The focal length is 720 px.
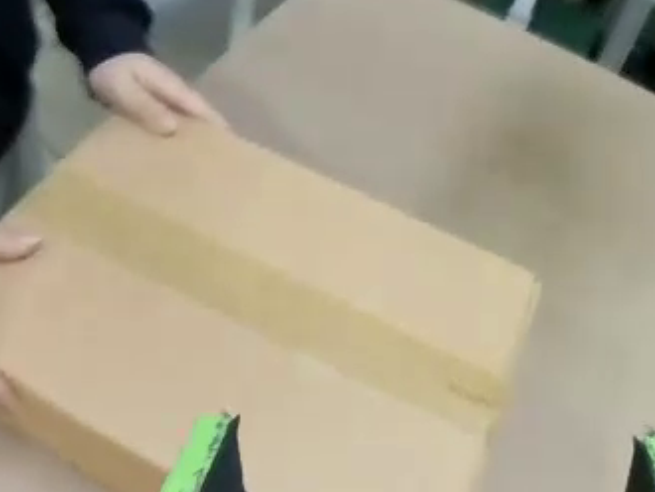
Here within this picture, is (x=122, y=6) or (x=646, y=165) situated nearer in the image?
(x=122, y=6)

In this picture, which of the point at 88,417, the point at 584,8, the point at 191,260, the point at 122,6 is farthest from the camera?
the point at 584,8

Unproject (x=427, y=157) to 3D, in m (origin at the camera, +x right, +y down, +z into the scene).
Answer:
(0.101, -0.090, 0.724)

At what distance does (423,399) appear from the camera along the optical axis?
1.395 feet

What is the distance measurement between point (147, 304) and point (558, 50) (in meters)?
0.69

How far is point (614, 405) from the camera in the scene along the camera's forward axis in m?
0.57

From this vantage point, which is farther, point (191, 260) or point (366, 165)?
point (366, 165)

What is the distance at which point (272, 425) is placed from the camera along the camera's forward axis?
40.2 centimetres

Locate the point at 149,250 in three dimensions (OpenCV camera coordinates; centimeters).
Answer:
(-11.8, 0.3, 46.6)

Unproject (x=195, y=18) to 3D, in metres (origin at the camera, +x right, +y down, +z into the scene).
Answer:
(-0.444, -0.751, 2.284)

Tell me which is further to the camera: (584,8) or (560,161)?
(584,8)

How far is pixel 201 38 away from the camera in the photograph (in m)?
2.22

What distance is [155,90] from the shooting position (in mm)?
549

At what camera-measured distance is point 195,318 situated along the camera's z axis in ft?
1.44

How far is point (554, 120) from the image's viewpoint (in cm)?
79.8

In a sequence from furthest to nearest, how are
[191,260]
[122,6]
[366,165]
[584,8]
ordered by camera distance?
[584,8]
[366,165]
[122,6]
[191,260]

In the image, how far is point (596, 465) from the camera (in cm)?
52.9

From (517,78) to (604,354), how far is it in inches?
15.14

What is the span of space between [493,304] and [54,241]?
299mm

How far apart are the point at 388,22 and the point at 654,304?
0.47m

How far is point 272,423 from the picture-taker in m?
0.40

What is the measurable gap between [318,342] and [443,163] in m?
0.34

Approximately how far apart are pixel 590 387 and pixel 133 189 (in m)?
0.40
